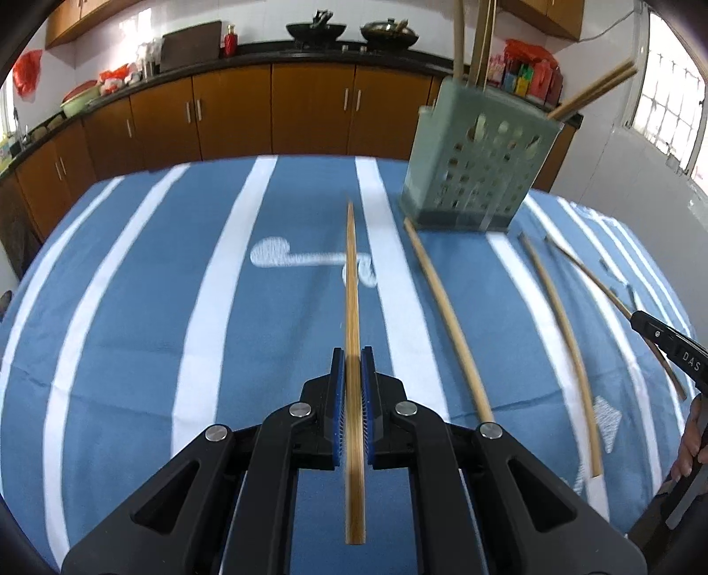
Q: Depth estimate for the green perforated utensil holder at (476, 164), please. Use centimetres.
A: 20.1cm
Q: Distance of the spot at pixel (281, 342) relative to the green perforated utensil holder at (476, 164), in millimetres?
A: 208mm
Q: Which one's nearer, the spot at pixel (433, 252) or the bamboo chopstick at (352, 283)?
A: the bamboo chopstick at (352, 283)
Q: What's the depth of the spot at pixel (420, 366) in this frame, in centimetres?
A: 16.0cm
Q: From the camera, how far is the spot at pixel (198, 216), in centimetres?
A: 23.3cm
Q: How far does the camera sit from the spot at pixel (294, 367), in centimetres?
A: 15.1cm
